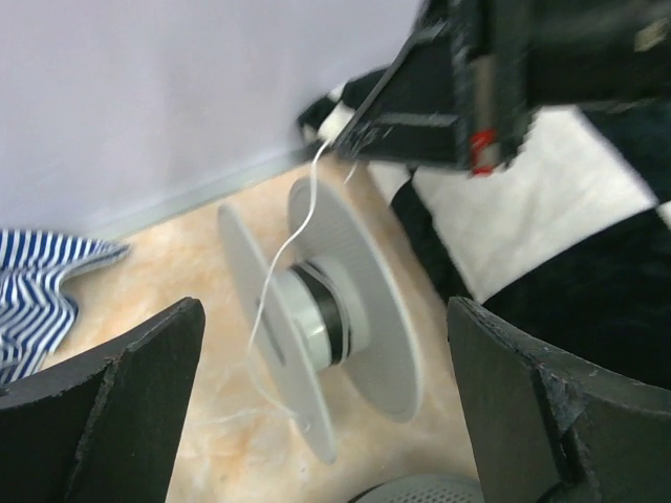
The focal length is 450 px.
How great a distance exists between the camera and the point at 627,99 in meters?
0.178

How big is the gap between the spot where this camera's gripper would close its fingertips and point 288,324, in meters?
0.095

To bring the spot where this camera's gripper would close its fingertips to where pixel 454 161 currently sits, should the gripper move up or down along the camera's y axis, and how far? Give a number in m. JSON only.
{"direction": "up", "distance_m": 0.062}

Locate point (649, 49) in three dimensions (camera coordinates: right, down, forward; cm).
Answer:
(11.2, -7.2, 16.2)

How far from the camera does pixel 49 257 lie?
0.448 metres

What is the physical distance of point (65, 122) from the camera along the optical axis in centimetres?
38.9

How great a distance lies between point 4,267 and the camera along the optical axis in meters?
0.438

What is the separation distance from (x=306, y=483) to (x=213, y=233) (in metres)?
0.266

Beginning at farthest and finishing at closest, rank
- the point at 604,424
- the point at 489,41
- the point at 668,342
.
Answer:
the point at 668,342, the point at 489,41, the point at 604,424

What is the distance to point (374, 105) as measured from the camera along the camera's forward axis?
235 mm

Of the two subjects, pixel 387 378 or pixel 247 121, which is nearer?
pixel 387 378

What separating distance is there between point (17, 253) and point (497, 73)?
46.6cm

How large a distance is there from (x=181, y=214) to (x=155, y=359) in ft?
1.399

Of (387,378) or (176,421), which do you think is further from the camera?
(387,378)

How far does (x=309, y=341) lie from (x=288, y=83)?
1.057 feet

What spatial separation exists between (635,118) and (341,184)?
11.77 inches

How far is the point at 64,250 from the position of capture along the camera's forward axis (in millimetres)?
454

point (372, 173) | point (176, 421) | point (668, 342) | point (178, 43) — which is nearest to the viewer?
point (176, 421)

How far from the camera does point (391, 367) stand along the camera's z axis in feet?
0.969

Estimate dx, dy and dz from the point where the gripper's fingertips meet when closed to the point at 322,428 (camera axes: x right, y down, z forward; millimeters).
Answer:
(-3, 73, 87)

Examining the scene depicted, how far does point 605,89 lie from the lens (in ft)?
0.580

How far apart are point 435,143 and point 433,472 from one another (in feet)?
0.980

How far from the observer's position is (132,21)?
357 mm

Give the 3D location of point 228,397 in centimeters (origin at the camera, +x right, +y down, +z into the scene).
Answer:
(-9.7, 13.2, 40.5)

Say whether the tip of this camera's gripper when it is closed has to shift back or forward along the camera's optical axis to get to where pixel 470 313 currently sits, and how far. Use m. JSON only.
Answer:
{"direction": "back", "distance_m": 0.021}

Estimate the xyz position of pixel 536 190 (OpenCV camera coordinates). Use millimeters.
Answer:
(151, -46, 343)

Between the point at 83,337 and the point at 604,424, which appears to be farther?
the point at 83,337
